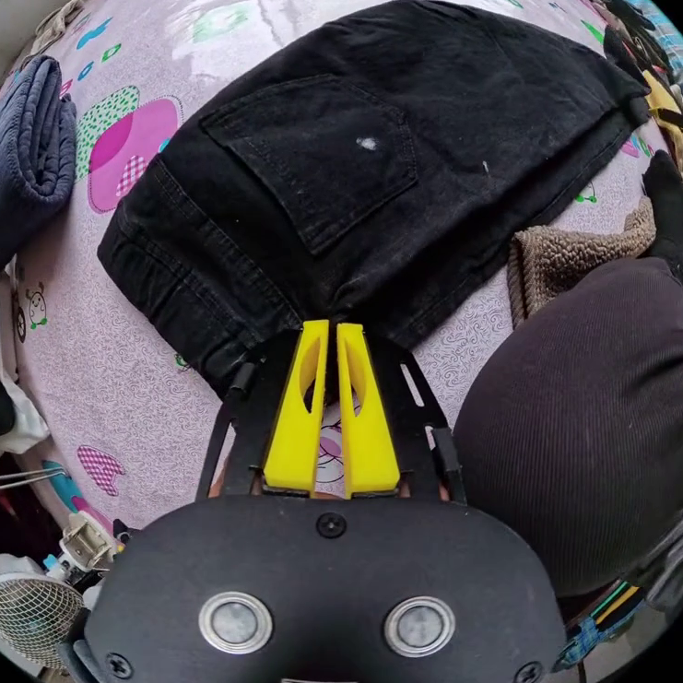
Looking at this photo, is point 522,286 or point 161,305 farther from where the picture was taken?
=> point 522,286
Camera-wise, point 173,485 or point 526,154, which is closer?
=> point 526,154
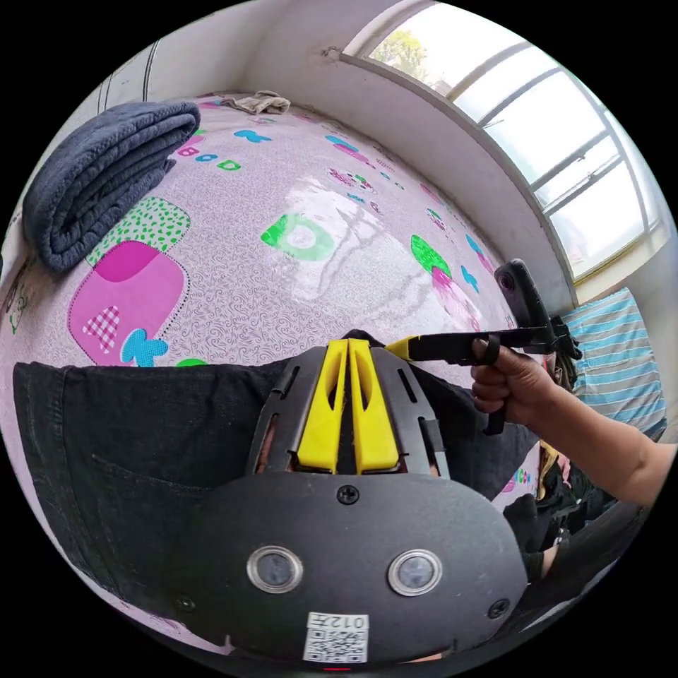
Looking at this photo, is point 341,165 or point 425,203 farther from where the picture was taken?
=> point 425,203
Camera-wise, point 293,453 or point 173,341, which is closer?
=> point 293,453
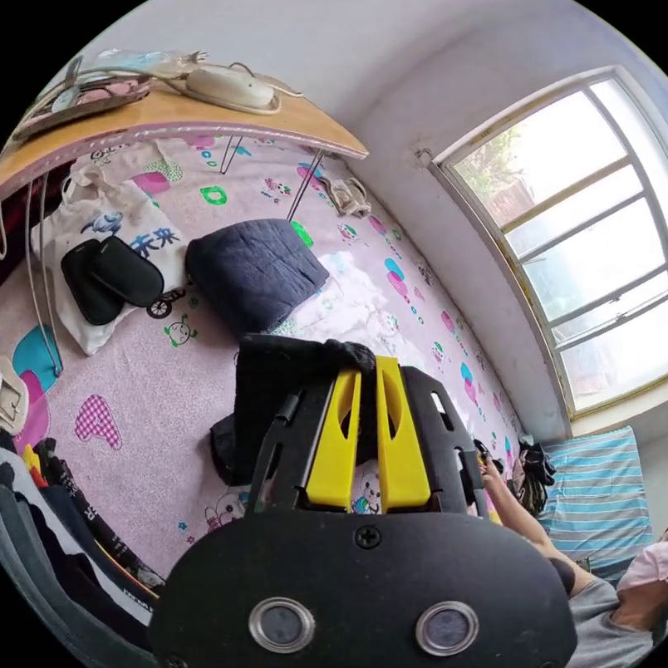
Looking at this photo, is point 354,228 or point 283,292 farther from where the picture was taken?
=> point 354,228
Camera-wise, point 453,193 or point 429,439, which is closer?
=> point 429,439
